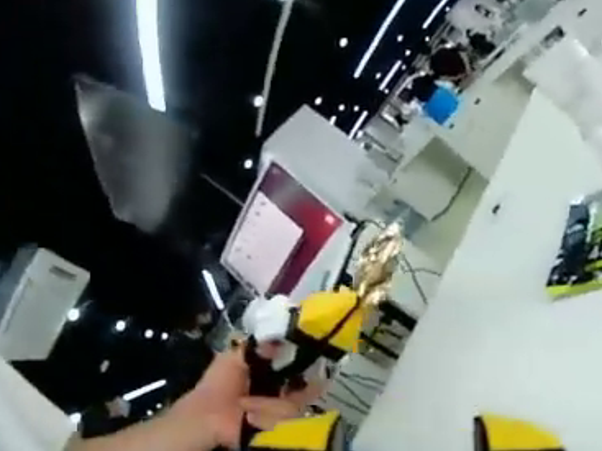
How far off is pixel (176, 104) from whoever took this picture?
3.23 metres

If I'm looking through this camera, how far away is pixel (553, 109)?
0.62 metres

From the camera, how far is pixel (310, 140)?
5.09 metres

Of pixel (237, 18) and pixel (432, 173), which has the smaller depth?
pixel (237, 18)

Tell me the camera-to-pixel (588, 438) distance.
0.14 metres

